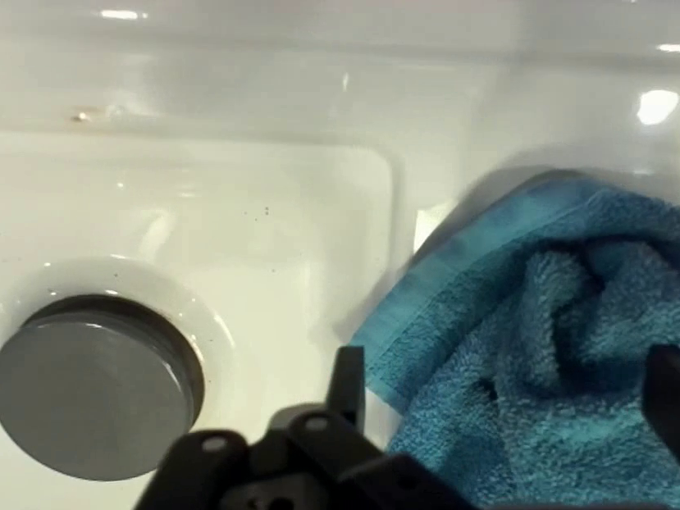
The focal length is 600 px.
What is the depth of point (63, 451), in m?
0.257
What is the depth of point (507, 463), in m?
0.207
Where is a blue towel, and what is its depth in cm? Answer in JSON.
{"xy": [586, 273], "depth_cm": 21.3}
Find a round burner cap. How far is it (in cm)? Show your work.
Position in the image: (94, 371)
Edge pixels: (33, 458), (158, 315)
Apparent size = √((158 − 33)² + (458 − 315)²) = 190 px
True size ≈ 8.3 cm
Depth = focal length × true size / apparent size = 600 × 8.3 / 190 = 26.2 cm
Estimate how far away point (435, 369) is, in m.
0.246
